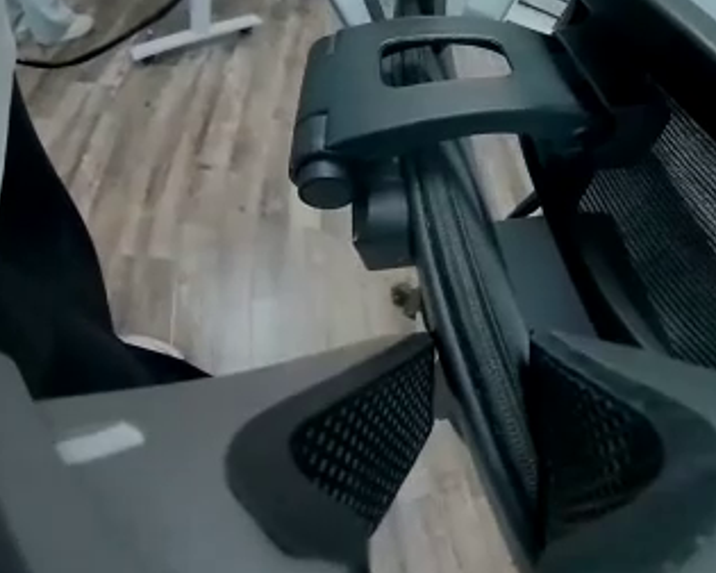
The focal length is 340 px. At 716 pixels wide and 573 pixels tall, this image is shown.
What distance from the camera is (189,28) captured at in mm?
1464

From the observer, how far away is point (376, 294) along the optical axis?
127.6cm

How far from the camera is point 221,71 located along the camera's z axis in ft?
4.751

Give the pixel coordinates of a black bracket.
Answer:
[433, 94]

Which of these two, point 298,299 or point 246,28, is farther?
point 246,28

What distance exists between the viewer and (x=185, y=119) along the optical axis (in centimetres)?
133.5

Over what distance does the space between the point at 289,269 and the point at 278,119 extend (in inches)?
26.89

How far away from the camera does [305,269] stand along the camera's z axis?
1259 millimetres

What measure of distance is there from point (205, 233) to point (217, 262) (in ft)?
0.375

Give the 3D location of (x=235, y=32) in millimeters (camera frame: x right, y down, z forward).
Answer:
(-743, -1226, 1548)

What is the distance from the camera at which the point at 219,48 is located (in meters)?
1.488

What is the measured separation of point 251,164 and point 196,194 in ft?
0.765

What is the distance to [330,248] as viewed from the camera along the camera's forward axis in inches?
51.10

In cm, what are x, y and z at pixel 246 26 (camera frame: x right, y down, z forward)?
(-68.8, -126.6, 153.4)

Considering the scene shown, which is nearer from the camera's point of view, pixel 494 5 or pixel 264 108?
pixel 264 108

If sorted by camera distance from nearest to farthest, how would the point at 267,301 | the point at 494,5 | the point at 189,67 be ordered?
the point at 267,301 → the point at 189,67 → the point at 494,5

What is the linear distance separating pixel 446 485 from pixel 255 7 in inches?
95.13

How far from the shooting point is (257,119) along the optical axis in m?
1.414
